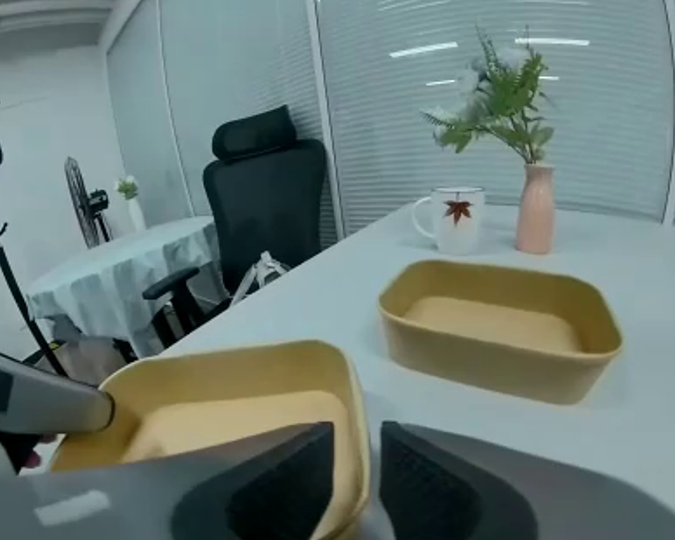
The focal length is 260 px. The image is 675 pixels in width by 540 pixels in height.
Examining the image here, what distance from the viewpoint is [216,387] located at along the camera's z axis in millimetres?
164

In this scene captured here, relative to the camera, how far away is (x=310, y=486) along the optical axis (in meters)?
0.08

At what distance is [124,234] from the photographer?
206.7cm

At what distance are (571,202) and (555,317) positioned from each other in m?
0.65

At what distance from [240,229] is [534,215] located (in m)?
0.96

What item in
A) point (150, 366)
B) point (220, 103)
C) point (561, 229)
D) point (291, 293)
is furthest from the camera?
point (220, 103)

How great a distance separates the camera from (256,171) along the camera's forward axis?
0.97 metres

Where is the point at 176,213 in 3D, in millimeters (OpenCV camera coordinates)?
(-1130, -410, 1706)

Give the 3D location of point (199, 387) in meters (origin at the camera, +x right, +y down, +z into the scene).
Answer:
(-0.098, 0.080, 0.164)

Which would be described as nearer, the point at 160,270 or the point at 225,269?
the point at 160,270

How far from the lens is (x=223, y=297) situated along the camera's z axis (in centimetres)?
177.0

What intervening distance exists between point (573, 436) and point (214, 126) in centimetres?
156.5

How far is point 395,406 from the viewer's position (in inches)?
5.88

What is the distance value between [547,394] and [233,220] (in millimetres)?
1083

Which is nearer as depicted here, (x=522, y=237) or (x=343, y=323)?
(x=343, y=323)

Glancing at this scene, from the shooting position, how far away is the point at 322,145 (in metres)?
0.92

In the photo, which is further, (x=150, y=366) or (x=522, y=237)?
(x=522, y=237)

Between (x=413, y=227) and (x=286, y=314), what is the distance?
1.204 feet

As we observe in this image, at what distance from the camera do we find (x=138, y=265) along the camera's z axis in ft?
2.69

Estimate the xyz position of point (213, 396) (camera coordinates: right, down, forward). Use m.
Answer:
(-0.090, 0.088, 0.167)

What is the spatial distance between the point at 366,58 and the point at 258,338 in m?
0.91

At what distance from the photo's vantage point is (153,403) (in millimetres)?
159

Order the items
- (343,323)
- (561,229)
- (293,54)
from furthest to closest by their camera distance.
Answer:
(293,54)
(561,229)
(343,323)
